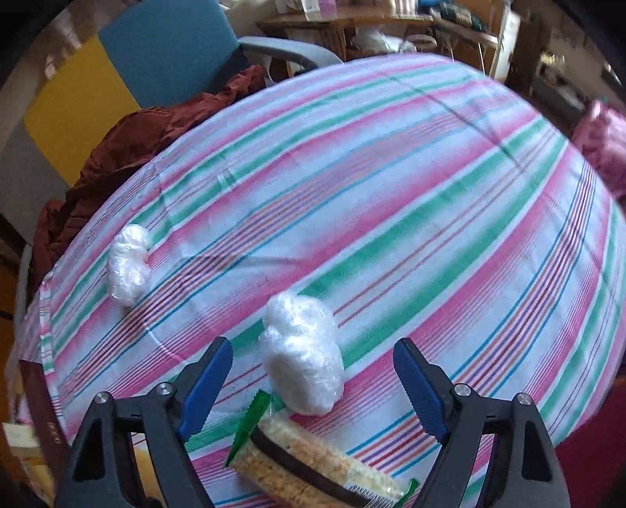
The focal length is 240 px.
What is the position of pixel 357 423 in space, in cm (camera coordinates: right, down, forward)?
(2.7, 9.0, 12.3)

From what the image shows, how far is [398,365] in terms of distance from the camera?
10.7cm

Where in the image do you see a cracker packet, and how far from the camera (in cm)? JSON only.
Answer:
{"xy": [313, 469], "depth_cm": 9.8}

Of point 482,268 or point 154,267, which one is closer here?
point 482,268

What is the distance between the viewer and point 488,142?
0.596 ft

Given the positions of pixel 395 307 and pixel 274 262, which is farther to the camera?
pixel 274 262

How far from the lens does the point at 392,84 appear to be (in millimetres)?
235

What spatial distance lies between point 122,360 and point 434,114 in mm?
414

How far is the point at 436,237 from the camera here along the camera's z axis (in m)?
0.157

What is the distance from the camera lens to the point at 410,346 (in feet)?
0.335

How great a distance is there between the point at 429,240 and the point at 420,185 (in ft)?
0.169

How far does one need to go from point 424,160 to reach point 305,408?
8.37 inches

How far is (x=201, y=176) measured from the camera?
219mm

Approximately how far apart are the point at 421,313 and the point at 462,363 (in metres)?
0.044

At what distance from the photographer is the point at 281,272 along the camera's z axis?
0.166 meters

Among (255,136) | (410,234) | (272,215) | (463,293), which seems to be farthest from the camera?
(255,136)

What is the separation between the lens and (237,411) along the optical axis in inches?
5.36

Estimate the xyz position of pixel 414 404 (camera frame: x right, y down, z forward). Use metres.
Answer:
(0.043, 0.055, 0.084)
